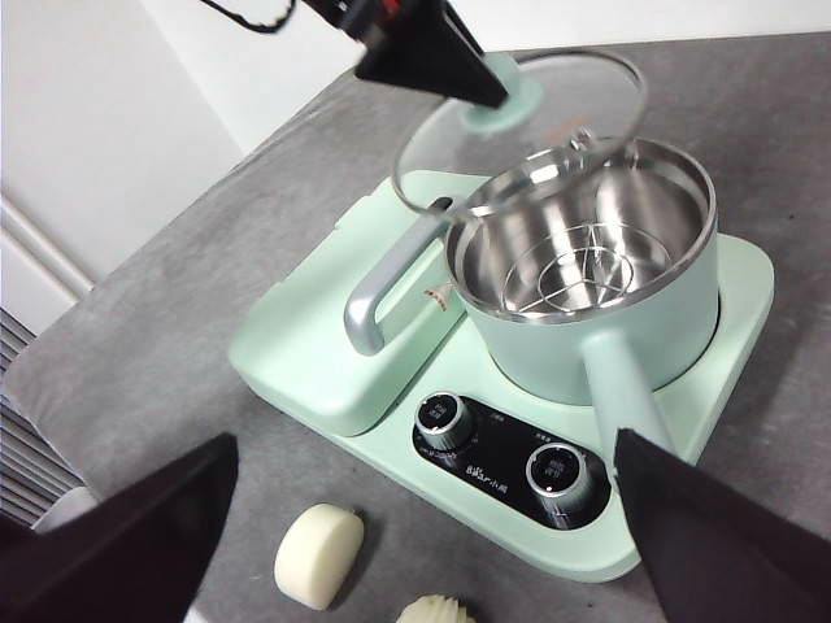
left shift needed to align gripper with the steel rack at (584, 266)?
no
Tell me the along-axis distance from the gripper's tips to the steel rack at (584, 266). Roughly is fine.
About 23 cm along the axis.
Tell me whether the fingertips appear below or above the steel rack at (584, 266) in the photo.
In the photo, the fingertips are below the steel rack at (584, 266).
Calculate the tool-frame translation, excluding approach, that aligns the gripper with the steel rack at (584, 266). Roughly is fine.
It's 9 cm right and 3 cm down.
